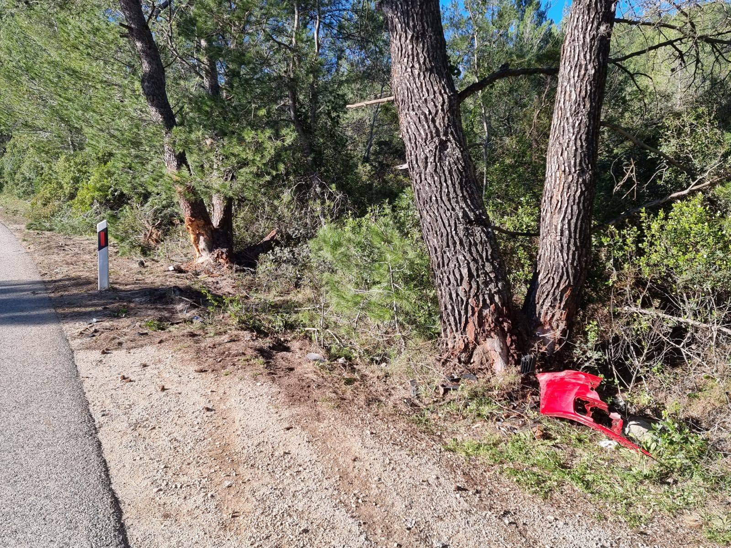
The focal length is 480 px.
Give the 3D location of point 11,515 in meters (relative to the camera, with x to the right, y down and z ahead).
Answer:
(-2.02, 1.38, 2.73)

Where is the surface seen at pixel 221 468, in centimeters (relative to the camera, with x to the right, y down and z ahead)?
(-100, 135, 332)

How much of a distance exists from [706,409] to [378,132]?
627 inches

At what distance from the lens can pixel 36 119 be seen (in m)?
14.7

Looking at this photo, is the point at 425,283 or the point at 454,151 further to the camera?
the point at 425,283

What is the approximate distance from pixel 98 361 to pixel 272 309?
2.40m

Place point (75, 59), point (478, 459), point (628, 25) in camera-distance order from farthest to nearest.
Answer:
point (75, 59) > point (628, 25) > point (478, 459)

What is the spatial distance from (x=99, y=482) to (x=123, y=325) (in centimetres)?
333

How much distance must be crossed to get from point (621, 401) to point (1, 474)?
16.7 ft

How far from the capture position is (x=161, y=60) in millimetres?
9984

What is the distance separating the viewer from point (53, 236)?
499 inches

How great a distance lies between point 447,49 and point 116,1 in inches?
303

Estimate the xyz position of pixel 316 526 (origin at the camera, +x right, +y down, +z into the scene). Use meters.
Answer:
(-0.29, 1.49, 2.81)

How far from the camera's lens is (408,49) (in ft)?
14.3

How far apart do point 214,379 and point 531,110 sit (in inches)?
306

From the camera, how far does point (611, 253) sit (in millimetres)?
5059

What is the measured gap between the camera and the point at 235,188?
7957 millimetres

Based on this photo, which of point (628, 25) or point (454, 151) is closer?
point (454, 151)

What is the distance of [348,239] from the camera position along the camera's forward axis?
559 centimetres

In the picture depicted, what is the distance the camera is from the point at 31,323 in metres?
5.92

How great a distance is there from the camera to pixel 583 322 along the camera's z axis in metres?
5.09

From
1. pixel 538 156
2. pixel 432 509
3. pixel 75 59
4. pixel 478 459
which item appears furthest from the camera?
pixel 75 59

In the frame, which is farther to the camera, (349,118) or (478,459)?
(349,118)
